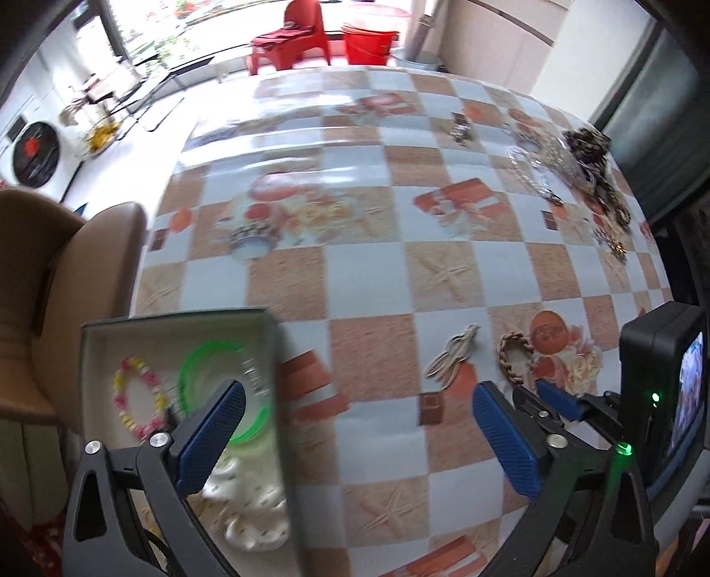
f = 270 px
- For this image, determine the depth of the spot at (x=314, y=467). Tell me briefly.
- Depth: 0.174 m.
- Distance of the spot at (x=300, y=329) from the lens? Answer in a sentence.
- The depth is 0.205 m.
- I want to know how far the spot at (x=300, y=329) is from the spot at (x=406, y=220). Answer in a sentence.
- It's about 0.133 m.
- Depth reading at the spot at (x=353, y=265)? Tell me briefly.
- Roughly 0.223 m from the viewpoint.
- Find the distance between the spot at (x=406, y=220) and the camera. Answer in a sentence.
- That's 0.238 m.
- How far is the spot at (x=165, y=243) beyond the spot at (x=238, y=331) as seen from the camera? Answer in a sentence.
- I'd say 0.037 m.
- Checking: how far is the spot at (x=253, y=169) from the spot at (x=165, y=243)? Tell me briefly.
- Approximately 0.120 m.
